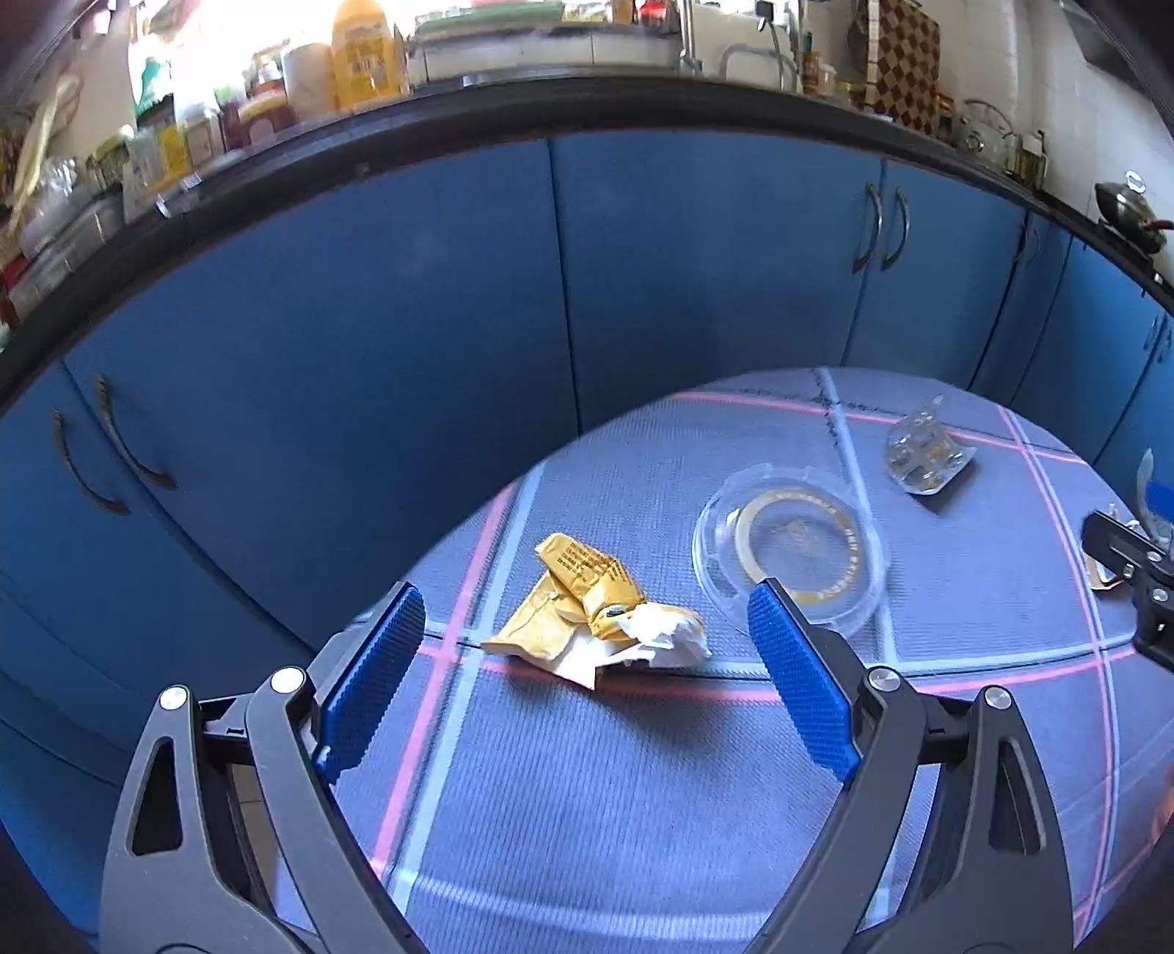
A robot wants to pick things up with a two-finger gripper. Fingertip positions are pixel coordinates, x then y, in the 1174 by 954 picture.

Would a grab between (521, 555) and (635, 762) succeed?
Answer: No

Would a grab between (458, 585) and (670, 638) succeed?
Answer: No

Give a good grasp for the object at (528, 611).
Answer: [[573, 716], [616, 525]]

